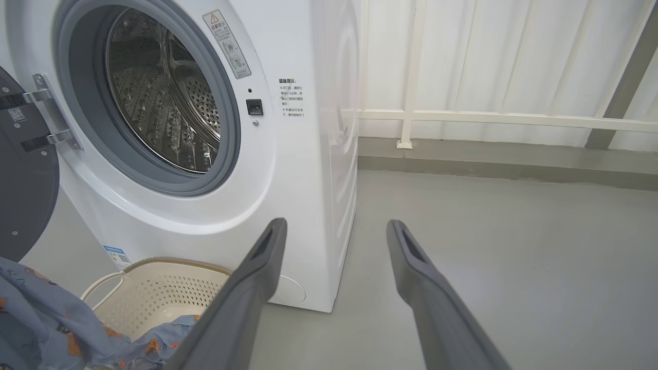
- In terms of distance to the camera, which is greater: point 314,261 or point 371,128?
- Point 371,128 is farther.
- Give the pixel coordinates of the white ribbed wall.
- 489,61
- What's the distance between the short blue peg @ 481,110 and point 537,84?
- I don't see the short blue peg anywhere in the frame.
